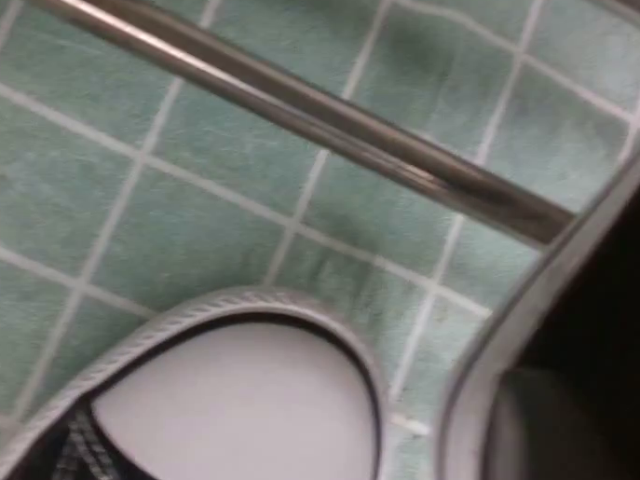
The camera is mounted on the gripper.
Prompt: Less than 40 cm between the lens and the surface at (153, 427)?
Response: yes

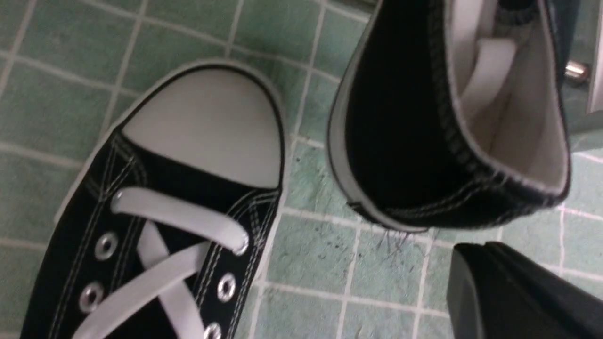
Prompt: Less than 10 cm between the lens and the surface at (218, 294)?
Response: no

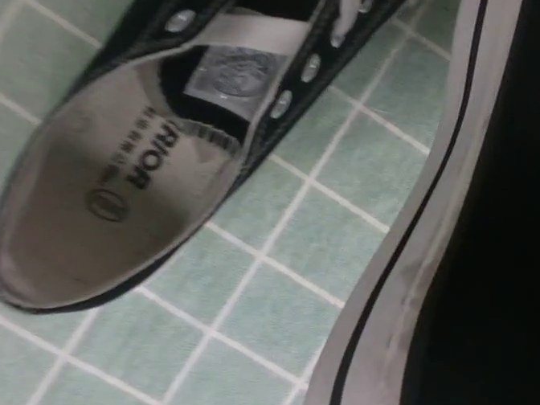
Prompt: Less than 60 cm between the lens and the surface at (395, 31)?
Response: yes

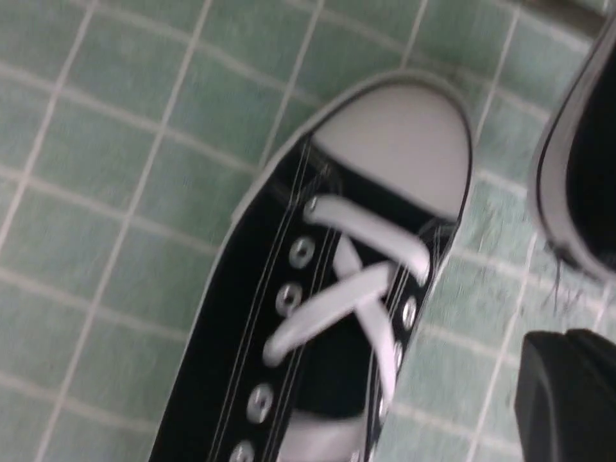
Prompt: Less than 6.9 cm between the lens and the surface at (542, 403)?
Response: no

